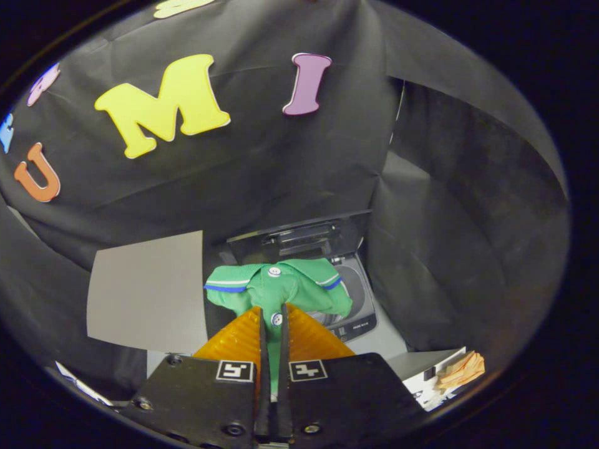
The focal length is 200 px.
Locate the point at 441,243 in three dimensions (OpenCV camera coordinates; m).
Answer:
(0.595, 0.086, 0.673)

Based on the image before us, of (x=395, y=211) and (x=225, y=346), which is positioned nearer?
(x=225, y=346)

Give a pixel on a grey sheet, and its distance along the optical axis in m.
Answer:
(146,293), 0.291 m

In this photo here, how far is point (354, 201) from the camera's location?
97.2 cm

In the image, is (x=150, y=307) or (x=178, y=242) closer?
(x=150, y=307)

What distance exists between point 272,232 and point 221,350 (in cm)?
38.3

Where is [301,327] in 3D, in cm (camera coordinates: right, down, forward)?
(0.3, 7.2, 10.8)

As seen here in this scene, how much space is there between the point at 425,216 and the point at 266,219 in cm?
76.5

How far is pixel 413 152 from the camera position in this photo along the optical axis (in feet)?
2.06

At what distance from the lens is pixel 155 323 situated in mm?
257

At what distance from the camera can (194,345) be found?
249 millimetres

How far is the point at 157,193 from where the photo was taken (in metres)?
0.60

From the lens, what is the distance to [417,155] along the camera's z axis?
0.62 metres

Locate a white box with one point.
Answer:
[430,374]

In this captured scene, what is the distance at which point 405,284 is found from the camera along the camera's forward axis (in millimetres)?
913

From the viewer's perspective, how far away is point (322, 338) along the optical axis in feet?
0.31

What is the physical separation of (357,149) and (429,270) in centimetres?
68.9

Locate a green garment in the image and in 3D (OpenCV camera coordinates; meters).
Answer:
[280, 288], at (-0.014, 0.059, 0.153)

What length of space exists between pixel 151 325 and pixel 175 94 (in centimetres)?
60.5

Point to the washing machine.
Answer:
[355, 305]

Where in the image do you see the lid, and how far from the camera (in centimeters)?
[302,240], 48.9 centimeters

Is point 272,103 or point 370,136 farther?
point 370,136
